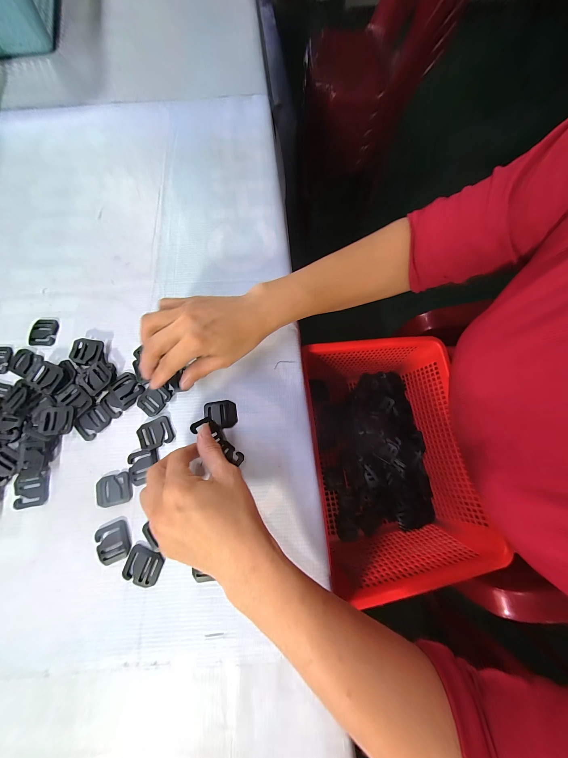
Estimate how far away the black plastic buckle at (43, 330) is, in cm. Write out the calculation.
Edge pixels: (29, 332), (58, 332)
Physical span ≈ 3.6 cm
Span in pixels = 58 - 29 = 29 px
Focal length ≈ 240 px
Depth = focal length * physical span / span in pixels = 240 * 3.6 / 29 = 29.8 cm
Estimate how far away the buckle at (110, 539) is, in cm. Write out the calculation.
Edge pixels: (95, 549), (130, 535)
Physical span ≈ 3.8 cm
Span in pixels = sqrt((130 - 95)^2 + (549 - 535)^2) = 38 px
Depth = focal length * physical span / span in pixels = 240 * 3.8 / 38 = 24.0 cm
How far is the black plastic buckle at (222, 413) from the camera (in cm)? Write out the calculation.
Edge pixels: (204, 414), (237, 414)
Physical span ≈ 3.7 cm
Span in pixels = 237 - 204 = 33 px
Depth = focal length * physical span / span in pixels = 240 * 3.7 / 33 = 26.9 cm
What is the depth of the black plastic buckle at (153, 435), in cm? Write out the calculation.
Edge pixels: (139, 442), (172, 426)
Physical span ≈ 4.1 cm
Span in pixels = sqrt((172 - 139)^2 + (442 - 426)^2) = 37 px
Depth = focal length * physical span / span in pixels = 240 * 4.1 / 37 = 26.6 cm
